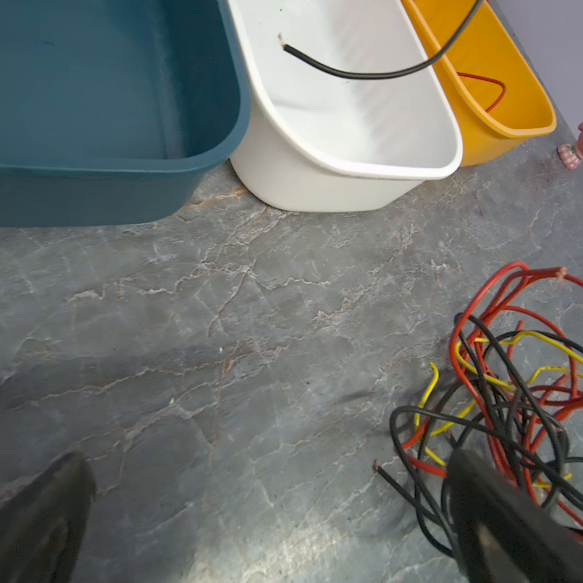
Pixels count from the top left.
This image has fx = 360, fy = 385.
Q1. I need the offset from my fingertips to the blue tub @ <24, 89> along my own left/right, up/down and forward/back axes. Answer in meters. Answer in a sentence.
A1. The fingertips will meet the blue tub @ <24, 89> after a gripper-frame move of 0.123 m to the left, 0.081 m up and 0.151 m forward.

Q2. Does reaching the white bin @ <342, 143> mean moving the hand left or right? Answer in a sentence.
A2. Compared with the jaws, the white bin @ <342, 143> is off to the right.

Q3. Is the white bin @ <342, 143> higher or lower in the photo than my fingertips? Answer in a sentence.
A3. In the photo, the white bin @ <342, 143> appears higher than the fingertips.

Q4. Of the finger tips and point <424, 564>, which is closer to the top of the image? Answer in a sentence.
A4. The finger tips are nearer the top of the image than point <424, 564>.

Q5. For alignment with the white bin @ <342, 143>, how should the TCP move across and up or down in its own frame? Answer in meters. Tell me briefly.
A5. Move 0.070 m to the right and 0.041 m up.

